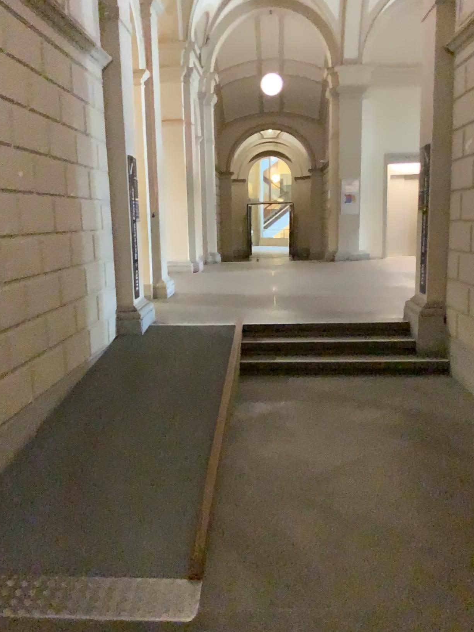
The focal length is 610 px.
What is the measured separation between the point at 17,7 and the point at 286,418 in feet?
11.2

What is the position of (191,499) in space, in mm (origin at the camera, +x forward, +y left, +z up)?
(3270, 246, -984)

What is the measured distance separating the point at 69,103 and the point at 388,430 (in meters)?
3.58

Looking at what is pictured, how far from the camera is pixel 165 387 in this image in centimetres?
491

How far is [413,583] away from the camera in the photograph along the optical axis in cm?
264

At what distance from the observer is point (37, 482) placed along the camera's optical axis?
11.3 feet

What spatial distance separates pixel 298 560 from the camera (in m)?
2.82

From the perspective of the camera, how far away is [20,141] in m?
3.91

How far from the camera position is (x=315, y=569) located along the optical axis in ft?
9.01

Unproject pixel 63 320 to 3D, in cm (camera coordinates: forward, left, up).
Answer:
(476, 135, -4)

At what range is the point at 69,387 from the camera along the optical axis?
15.8ft

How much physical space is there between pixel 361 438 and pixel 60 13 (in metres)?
3.97

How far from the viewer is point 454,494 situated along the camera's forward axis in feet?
11.3

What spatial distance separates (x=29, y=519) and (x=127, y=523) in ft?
1.67

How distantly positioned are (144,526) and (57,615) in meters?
0.68

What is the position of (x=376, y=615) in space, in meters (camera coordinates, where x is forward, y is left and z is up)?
(2.43, -0.55, -1.18)

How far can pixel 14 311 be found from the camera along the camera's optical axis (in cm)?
379

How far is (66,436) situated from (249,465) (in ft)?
4.02
